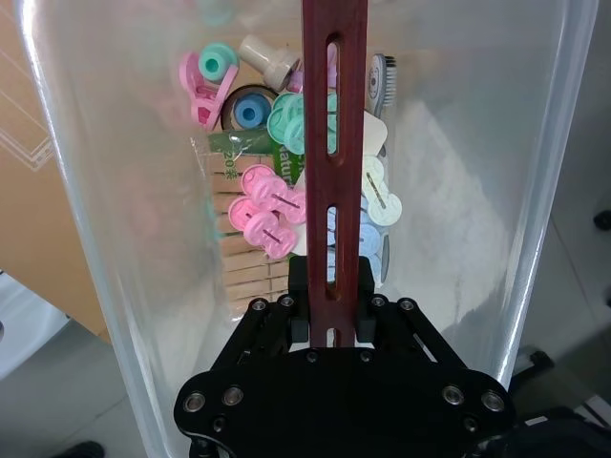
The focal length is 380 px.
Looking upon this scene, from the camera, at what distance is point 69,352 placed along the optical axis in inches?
43.31

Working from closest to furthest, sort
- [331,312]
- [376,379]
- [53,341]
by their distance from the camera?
1. [376,379]
2. [331,312]
3. [53,341]

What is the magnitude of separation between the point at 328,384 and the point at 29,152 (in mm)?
464

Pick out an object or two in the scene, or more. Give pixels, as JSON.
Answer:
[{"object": "dark red-brown handle bar", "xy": [334, 114]}]

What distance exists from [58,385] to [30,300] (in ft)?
1.933

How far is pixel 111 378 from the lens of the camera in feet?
3.750

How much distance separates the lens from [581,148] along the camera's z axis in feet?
3.617

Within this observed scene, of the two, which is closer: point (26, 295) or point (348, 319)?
point (348, 319)

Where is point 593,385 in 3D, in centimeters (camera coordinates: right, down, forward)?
(112.2, 60.7, 143.8)

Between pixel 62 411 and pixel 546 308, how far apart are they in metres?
1.630

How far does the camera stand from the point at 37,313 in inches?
29.56

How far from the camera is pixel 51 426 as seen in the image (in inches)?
46.19

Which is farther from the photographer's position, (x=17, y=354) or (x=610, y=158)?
(x=610, y=158)

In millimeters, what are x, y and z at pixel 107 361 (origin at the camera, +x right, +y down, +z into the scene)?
(-592, 399, 1123)

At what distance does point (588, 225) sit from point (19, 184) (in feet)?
4.806

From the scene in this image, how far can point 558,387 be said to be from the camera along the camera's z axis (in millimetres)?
1395

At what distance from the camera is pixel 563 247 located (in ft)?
3.971

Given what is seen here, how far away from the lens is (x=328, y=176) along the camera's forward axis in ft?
0.453
